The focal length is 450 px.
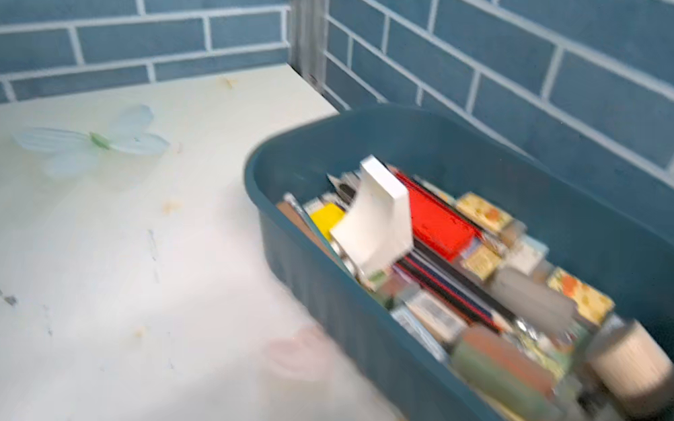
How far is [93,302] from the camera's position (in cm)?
26.7

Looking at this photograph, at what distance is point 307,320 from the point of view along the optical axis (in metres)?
0.27

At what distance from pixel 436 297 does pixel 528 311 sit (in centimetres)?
5.3

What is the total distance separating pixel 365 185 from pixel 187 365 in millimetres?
133

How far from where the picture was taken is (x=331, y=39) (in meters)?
0.55

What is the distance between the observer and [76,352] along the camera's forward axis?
245 millimetres

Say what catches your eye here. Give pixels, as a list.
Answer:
- blue bin [408,119]

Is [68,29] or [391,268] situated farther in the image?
[68,29]

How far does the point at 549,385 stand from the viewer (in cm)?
21.6

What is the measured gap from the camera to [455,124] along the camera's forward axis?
0.34 meters

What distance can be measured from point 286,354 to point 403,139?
18.5 cm

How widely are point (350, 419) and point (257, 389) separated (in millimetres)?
49

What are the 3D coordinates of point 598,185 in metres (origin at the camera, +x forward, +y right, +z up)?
(0.299, 0.178, 0.016)

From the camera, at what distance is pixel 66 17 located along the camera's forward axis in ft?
1.40

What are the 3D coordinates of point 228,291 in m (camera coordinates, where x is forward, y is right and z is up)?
(0.283, -0.066, -0.046)

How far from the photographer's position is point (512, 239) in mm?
304

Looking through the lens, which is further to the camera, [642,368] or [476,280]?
[476,280]

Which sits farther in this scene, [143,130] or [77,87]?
[77,87]
